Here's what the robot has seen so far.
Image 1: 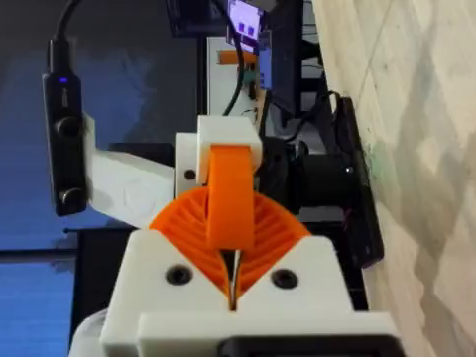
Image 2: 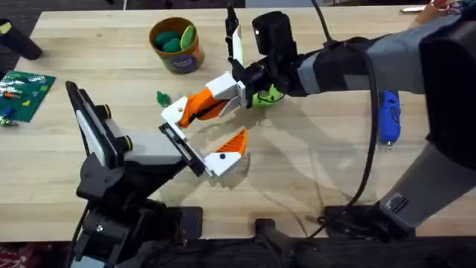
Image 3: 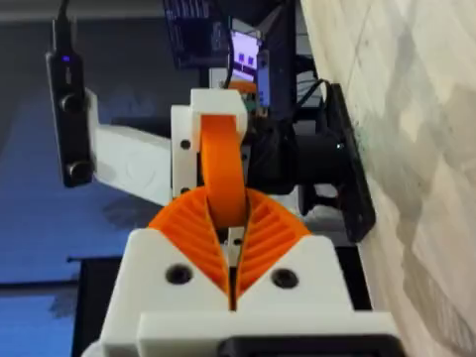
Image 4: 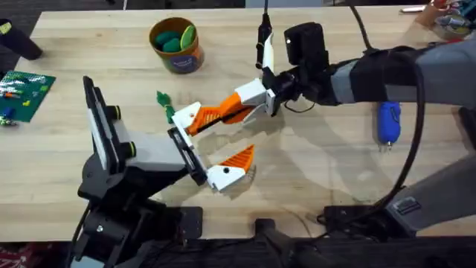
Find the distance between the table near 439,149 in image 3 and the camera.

0.9 feet

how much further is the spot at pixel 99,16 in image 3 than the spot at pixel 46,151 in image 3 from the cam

1.4 feet

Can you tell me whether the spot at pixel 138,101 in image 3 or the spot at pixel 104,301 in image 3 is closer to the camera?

the spot at pixel 104,301 in image 3

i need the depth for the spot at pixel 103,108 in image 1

7.9 feet

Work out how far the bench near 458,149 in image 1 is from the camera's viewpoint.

0.8 feet

